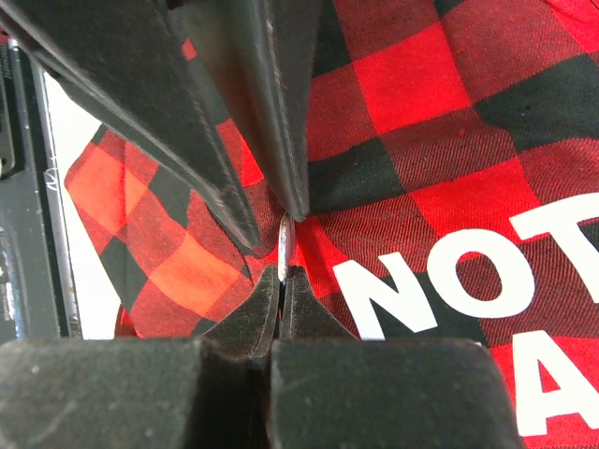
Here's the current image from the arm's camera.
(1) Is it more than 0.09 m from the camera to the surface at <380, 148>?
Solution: Yes.
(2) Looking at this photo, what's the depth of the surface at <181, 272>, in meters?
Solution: 0.199 m.
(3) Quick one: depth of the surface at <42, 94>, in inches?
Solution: 12.0 in.
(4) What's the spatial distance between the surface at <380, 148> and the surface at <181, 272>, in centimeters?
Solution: 12.3 cm.
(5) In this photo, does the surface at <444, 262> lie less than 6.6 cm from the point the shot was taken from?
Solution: No.
